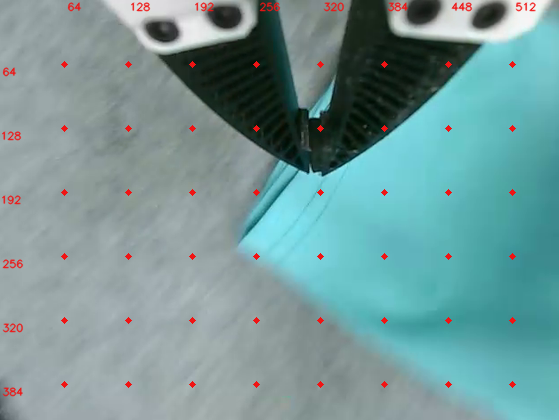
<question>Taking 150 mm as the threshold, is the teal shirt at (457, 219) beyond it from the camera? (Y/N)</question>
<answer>Y</answer>
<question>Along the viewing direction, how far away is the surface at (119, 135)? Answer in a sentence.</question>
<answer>The distance between the lens and the surface at (119, 135) is 251 mm.</answer>
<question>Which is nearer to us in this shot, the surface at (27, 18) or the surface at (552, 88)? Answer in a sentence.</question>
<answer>In this photo, of the surface at (27, 18) and the surface at (552, 88), the one closer to the camera is the surface at (552, 88).</answer>
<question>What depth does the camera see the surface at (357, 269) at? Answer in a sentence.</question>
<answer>The distance between the lens and the surface at (357, 269) is 204 mm.</answer>
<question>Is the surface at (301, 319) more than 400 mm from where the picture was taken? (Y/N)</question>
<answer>N</answer>
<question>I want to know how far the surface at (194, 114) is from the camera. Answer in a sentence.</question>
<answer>The camera is separated from the surface at (194, 114) by 239 mm.</answer>
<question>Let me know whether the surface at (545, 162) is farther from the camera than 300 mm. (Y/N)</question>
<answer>N</answer>
